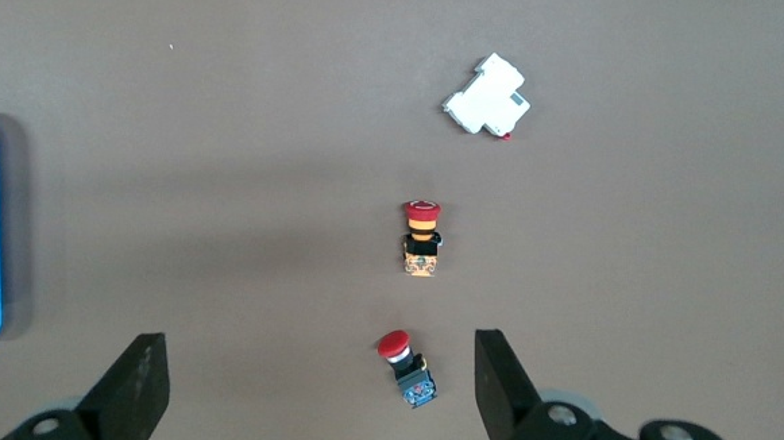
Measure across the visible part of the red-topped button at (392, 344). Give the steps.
True span ≈ 3.7 cm
Edge pixels: (381, 356), (405, 332)
Span in pixels = √((405 − 381)² + (356 − 332)²) = 34 px
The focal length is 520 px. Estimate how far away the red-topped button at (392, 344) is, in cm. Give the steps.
Depth = focal length × true span / span in pixels = 520 × 3.7 / 34 = 56.6 cm
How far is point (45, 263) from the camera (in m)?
0.599
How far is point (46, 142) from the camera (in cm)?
58.6
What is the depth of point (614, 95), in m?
0.570
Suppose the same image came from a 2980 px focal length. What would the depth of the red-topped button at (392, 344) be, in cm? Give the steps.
Depth = focal length × true span / span in pixels = 2980 × 3.7 / 34 = 324.3 cm
